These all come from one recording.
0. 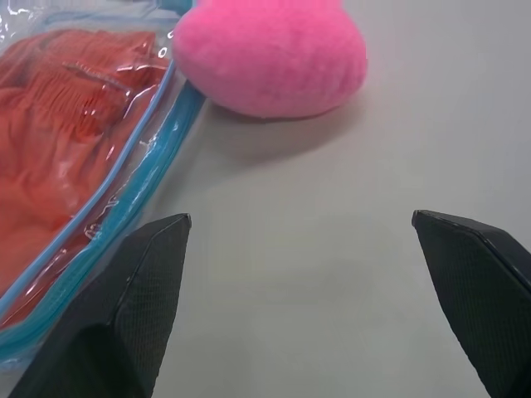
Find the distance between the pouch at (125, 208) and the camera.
14.1cm
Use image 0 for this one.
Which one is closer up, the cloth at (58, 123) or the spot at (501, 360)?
the spot at (501, 360)
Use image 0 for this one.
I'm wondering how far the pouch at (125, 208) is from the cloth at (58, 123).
6.4cm
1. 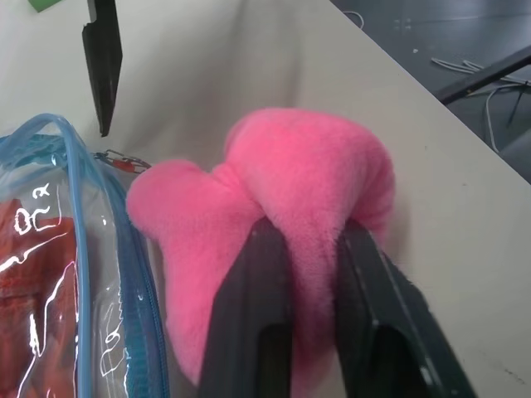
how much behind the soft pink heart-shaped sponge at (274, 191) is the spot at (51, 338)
5.2cm
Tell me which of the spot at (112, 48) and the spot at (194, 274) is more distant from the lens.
the spot at (112, 48)
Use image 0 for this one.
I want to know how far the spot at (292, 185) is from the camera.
17.0cm
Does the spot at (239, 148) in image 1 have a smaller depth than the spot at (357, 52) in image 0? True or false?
true
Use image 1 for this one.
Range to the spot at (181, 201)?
10.4cm
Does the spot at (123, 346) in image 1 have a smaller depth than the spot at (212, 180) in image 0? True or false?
true
